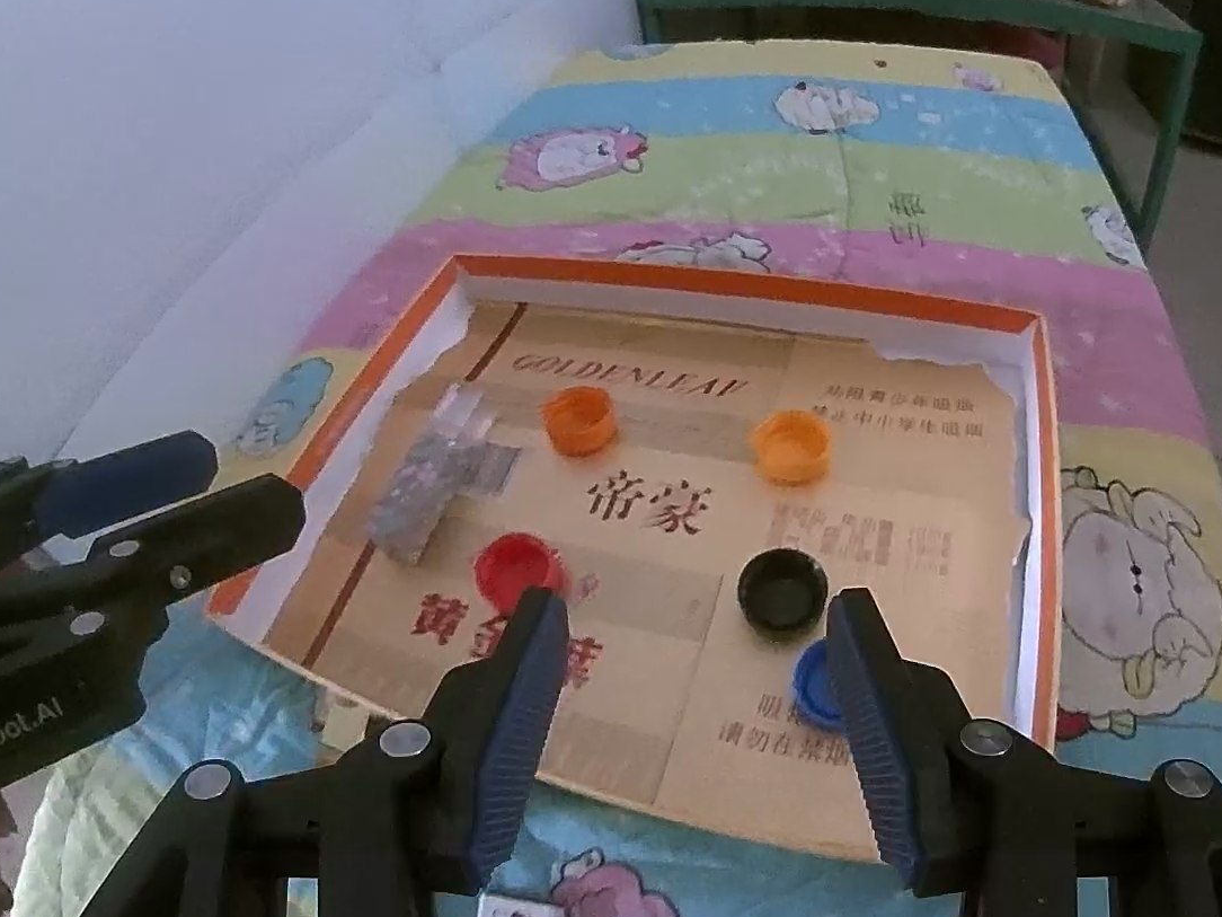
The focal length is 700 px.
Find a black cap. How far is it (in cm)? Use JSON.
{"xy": [780, 585], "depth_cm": 23.0}
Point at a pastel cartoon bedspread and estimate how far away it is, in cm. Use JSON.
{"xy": [861, 162], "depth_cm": 44.4}
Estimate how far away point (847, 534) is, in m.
0.248
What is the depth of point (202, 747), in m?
0.209
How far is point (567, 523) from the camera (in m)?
0.266
